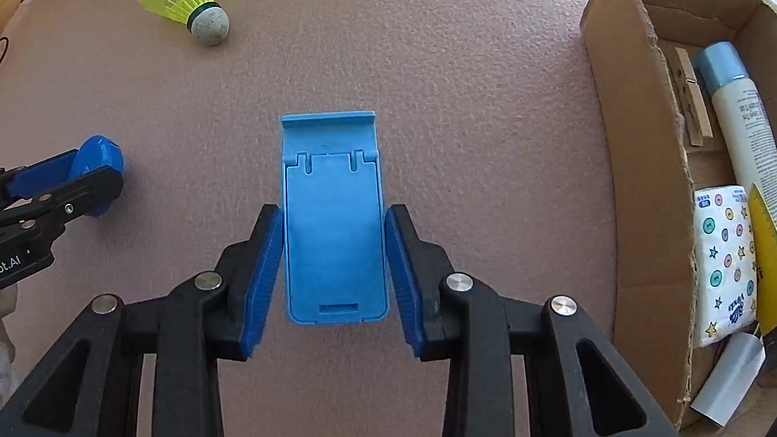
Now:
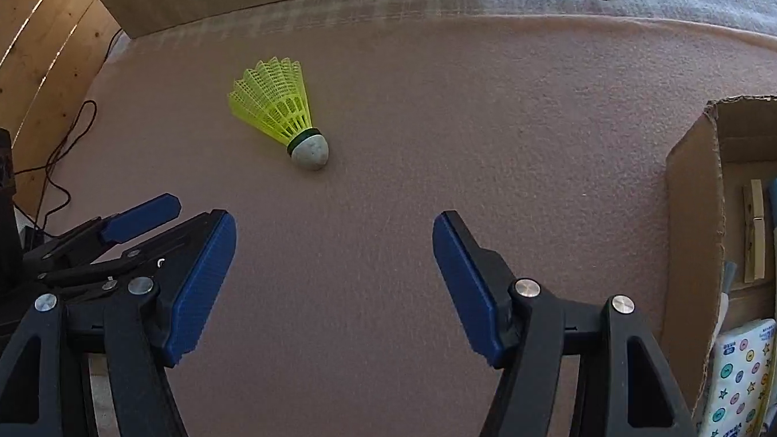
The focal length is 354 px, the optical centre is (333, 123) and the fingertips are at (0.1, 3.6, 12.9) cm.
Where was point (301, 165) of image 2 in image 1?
[201, 39]
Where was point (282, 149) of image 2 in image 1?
[183, 28]
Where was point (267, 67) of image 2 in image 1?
out of view
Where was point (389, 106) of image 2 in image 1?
out of view
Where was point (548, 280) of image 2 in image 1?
[469, 129]
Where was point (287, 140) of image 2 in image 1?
[188, 13]
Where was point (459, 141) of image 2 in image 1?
[363, 8]
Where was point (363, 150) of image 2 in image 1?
[265, 23]
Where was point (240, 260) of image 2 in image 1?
[136, 152]
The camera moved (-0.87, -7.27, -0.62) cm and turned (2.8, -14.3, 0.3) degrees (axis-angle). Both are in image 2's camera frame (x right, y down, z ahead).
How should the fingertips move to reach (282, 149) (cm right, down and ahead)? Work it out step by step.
Match in image 1: (183, 28)
Lens distortion: significant, but it mostly cancels in the depth
Corrected for the turn = (183, 28) rotated by (-2.8, 14.3, -0.3) degrees = (280, 53)
Parallax in y = 53 − 149 = -96 px
Pixels from centre = 53 − 123 = -70 px
Depth = (focal length × move down − pixels from centre × move ahead) / parallax = (354 × (-7.27) − (-70) × (-0.62)) / (-96) = (-2573.58 − 43.4) / (-96) = -2616.98 / (-96) = 27.3 cm
Right of the camera = (x − centre x) × depth / focal length = (282 − 333) × 27.3 / 354 = -3.9 cm
Down from the camera = (y − centre y) × depth / focal length = (149 − 123) × 27.3 / 354 = 2.0 cm
From the fingertips = (right, down, depth) − fingertips = (-3.9, 2.0, 27.3) − (0.1, 3.6, 12.9) = (-4.0, -1.6, 14.4) cm
Between the fingers? no
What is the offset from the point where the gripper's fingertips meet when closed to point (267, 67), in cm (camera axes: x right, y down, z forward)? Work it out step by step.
Match in image 1: out of view, so can't triangulate
Depth ≈ 24.5 cm
Right of the camera = (x − centre x) × depth / focal length = (267 − 333) × 24.5 / 354 = -4.6 cm
Down from the camera = (y − centre y) × depth / focal length = (67 − 123) × 24.5 / 354 = -3.9 cm
From the fingertips = (right, down, depth) − fingertips = (-4.6, -3.9, 24.5) − (0.1, 3.6, 12.9) = (-4.7, -7.5, 11.6) cm
Between the fingers? no
